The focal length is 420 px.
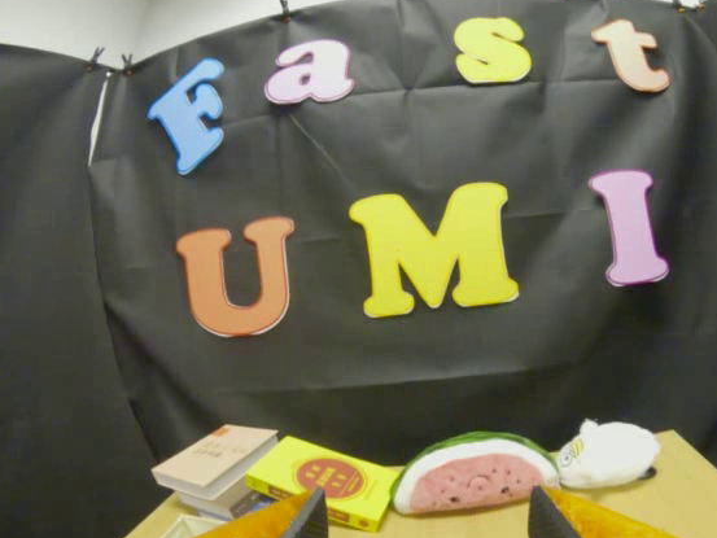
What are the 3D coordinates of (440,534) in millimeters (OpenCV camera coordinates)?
(113, 498, 543)

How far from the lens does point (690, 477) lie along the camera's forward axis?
0.474 metres

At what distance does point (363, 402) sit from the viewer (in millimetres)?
927

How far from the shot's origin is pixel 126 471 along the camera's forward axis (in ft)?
3.068

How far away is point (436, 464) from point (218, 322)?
67.6cm

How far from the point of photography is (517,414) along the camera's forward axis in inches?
33.52

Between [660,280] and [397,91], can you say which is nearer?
[660,280]

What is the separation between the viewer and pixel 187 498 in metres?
0.632

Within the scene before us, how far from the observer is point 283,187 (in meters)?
0.997

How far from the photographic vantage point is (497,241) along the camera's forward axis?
0.878 meters

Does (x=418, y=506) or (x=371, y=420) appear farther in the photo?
(x=371, y=420)

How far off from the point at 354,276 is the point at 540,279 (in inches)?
16.36

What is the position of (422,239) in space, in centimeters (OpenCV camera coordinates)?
(13.8, -7.6, 91.6)

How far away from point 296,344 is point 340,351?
111mm

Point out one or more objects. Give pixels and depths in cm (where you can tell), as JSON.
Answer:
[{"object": "watermelon-slice plush", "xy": [473, 473], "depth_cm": 58.5}, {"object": "yellow flat box", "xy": [324, 481]}, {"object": "white plush toy", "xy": [608, 453], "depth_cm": 54.2}]

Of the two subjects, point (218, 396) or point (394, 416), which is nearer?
point (394, 416)

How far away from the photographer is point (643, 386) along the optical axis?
31.24 inches

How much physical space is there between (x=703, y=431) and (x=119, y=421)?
163.4cm
